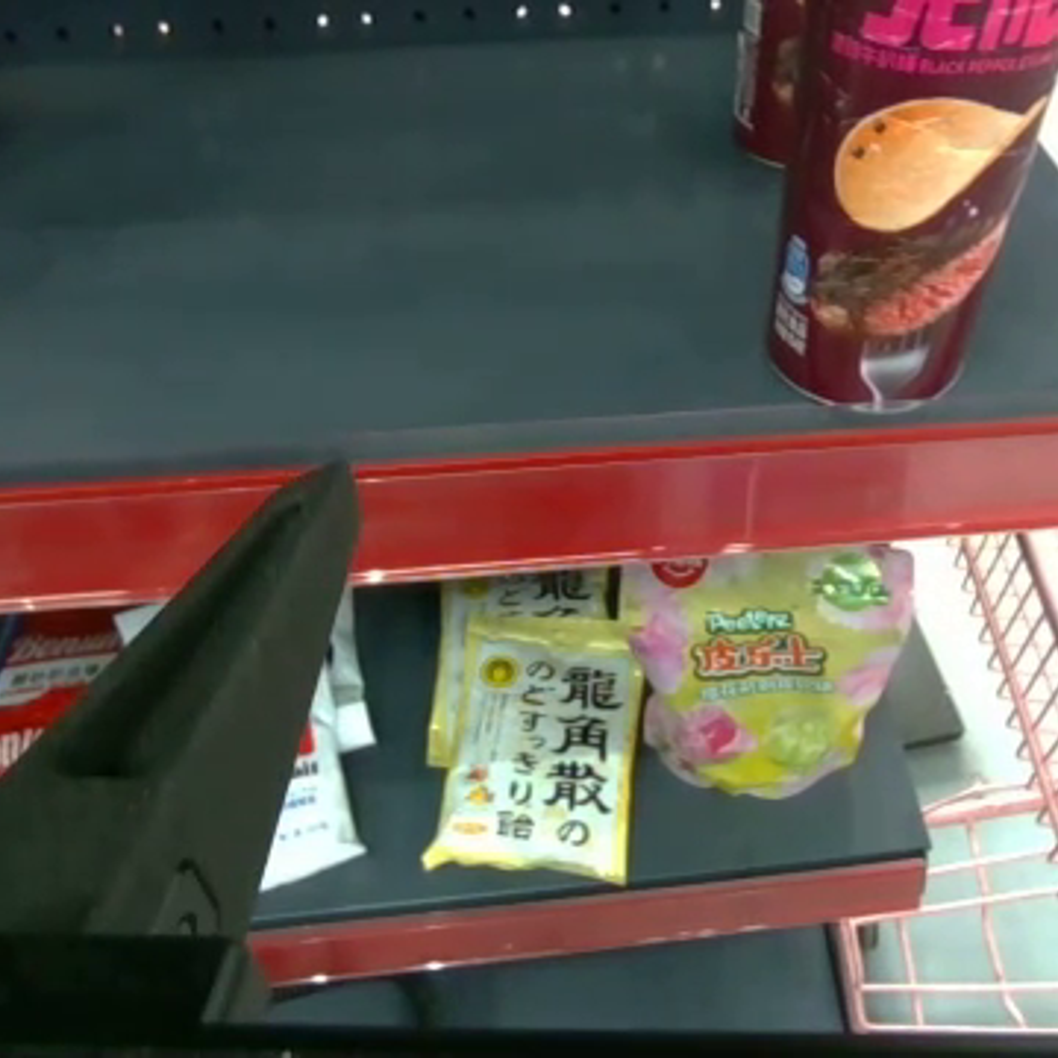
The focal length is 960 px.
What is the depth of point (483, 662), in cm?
69.1
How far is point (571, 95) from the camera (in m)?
0.46
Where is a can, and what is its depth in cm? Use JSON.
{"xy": [930, 72], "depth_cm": 22.8}
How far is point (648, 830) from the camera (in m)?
0.65
